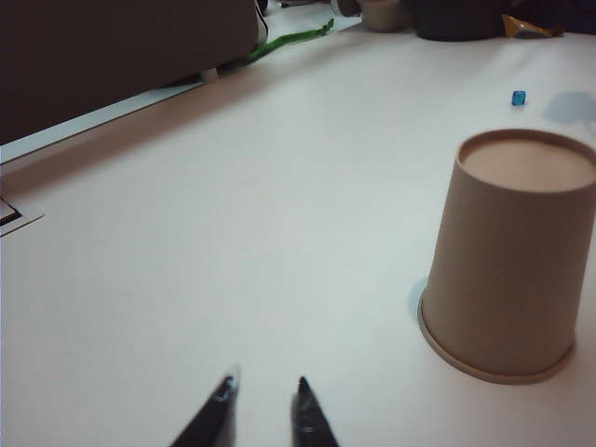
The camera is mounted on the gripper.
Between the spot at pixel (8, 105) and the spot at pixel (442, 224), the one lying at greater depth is the spot at pixel (8, 105).
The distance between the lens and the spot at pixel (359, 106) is 47.8 centimetres.
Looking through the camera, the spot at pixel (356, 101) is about 49.0 centimetres away.
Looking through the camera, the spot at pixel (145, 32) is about 50.2 centimetres away.
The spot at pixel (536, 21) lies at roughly 64.8 centimetres from the camera.
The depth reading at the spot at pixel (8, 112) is 42.6 centimetres.
